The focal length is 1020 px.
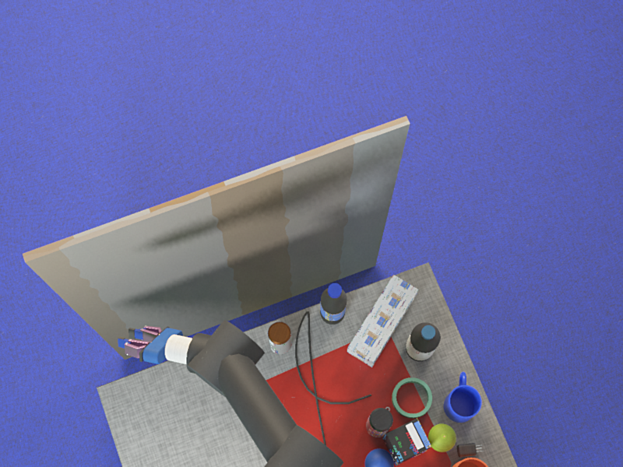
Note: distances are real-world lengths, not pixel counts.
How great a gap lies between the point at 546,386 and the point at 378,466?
113.8 cm

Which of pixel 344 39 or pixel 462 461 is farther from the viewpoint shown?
pixel 344 39

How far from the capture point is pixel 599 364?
10.719 ft

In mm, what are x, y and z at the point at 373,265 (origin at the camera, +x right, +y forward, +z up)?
(203, 3338, -103)

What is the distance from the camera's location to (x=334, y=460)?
1.815 m

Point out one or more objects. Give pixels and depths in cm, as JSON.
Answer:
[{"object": "bottle", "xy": [423, 342], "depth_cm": 226.8}, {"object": "box", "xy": [382, 321], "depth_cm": 237.5}]

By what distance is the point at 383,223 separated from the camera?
290.5 cm

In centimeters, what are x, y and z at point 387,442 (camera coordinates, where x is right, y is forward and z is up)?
(17.2, 230.2, -47.3)

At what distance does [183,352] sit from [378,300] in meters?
0.523

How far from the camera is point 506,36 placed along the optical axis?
3.604 metres

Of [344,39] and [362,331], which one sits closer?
[362,331]

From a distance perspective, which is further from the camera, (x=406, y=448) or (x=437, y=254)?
(x=437, y=254)

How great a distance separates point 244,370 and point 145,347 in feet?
0.785

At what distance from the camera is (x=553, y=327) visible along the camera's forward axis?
10.834 ft

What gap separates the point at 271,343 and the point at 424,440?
407 mm

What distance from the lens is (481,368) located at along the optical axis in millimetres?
3263

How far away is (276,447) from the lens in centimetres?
184.6

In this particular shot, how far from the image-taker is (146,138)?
349.0 centimetres
